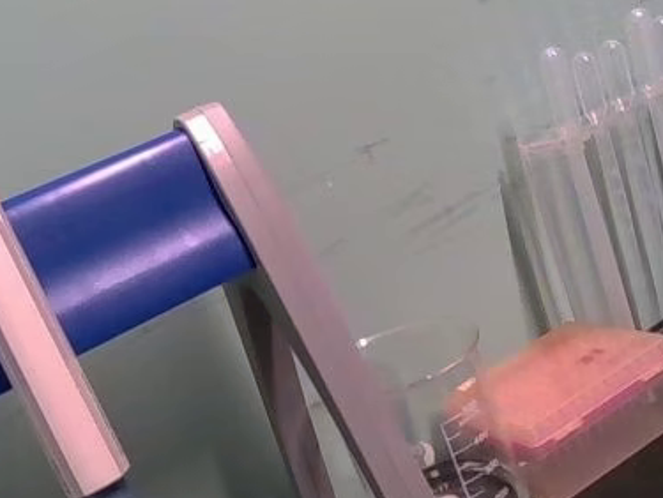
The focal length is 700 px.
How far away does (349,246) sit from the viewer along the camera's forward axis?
18.81 inches

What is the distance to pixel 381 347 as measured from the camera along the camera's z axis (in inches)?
17.45

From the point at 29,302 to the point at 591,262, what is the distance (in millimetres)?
437

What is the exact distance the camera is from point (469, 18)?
514 mm

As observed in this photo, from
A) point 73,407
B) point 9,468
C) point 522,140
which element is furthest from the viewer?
point 522,140

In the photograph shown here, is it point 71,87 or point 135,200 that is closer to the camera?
point 135,200

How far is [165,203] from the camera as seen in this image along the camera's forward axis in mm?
276

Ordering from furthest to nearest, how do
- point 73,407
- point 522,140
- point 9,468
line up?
point 522,140
point 9,468
point 73,407

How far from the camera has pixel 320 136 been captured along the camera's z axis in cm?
46.5

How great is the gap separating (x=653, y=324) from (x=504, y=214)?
160 mm

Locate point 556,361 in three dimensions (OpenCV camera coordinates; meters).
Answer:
(0.153, 0.077, 0.488)

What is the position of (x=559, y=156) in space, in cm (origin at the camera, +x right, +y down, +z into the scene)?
(16.3, -6.6, 52.4)

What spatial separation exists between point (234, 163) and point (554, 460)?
27.1cm

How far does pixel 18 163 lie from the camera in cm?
38.5

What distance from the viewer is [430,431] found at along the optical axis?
376 millimetres

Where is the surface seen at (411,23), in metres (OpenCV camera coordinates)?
(0.053, -0.153, 0.492)

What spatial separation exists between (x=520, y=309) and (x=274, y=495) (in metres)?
0.237

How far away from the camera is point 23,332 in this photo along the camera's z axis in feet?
0.759

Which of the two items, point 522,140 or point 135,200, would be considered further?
point 522,140

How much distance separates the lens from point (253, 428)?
0.453m

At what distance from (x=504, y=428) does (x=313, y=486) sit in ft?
0.403

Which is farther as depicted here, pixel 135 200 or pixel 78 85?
pixel 78 85

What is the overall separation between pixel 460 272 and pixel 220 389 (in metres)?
0.199
